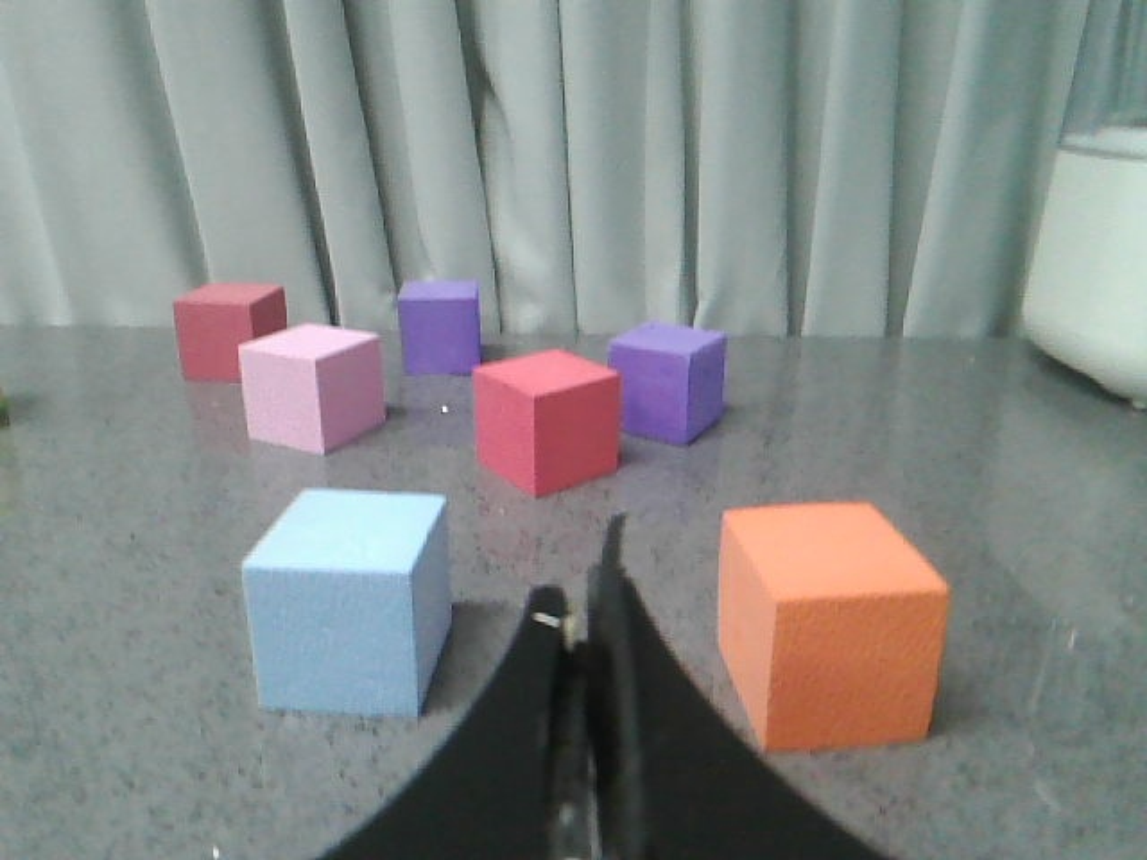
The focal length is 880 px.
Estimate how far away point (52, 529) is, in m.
0.45
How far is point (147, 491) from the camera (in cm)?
49.1
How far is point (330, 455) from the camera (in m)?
0.54
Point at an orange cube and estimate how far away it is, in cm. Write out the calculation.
Position in the image: (834, 608)
Endpoints: (834, 504), (834, 746)
Size in pixels = 746 − 504 = 242 px
Real size ≈ 8.6 cm
Distance = focal length × real size / size in pixels = 880 × 8.6 / 242 = 31.3 cm
